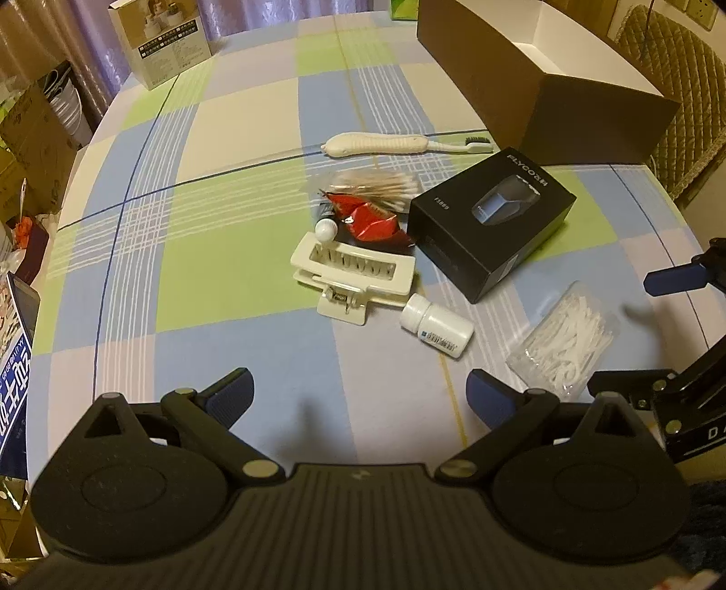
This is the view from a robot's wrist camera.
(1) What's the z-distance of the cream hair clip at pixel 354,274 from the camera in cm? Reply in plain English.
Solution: Roughly 23.2 centimetres.
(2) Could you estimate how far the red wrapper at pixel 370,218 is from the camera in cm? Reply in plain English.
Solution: That's 24.1 centimetres.
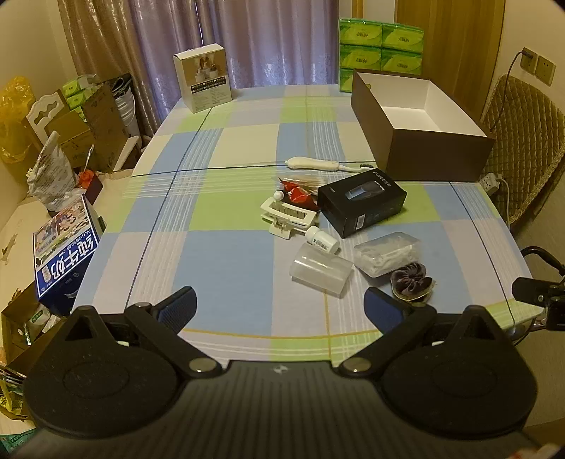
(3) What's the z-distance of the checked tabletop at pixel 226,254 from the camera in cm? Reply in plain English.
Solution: Roughly 39.5 centimetres.
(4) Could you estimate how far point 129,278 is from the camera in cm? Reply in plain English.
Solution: That's 37.0 centimetres.
